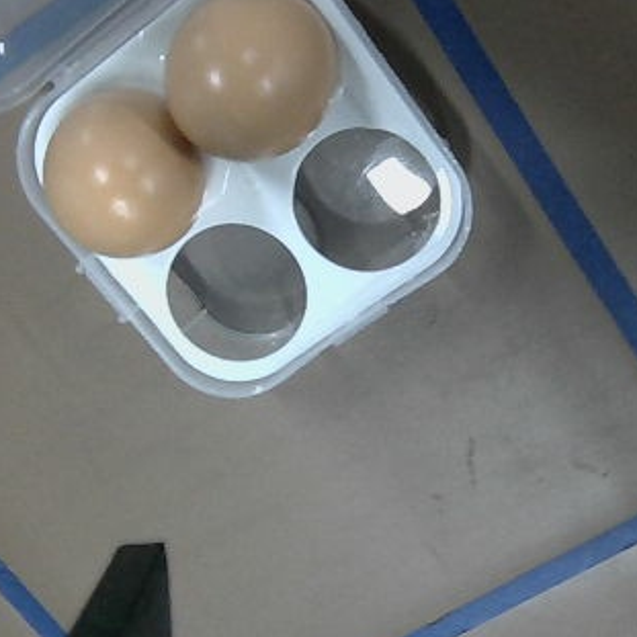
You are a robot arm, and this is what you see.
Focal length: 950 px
1. When resizing the outline of the egg tray at pixel (x=310, y=238) to match the brown egg at pixel (x=252, y=56), would a scale factor above 1 be an error?
A. yes B. no
A.
2. Suppose the right arm holds the brown egg at pixel (x=252, y=56) and the left arm holds the egg tray at pixel (x=310, y=238), each across its width. Which arm has its fingers farther apart, right arm or left arm?
A. right arm B. left arm
B.
